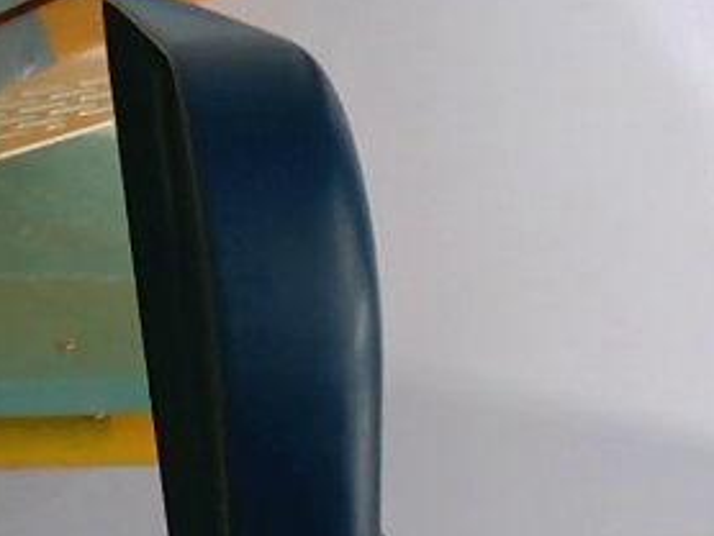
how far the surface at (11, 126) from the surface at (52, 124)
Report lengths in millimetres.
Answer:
Roughly 21 mm.
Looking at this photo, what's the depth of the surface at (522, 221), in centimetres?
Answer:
Estimated at 70 cm.
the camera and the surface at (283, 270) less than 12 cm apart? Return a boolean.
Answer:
true
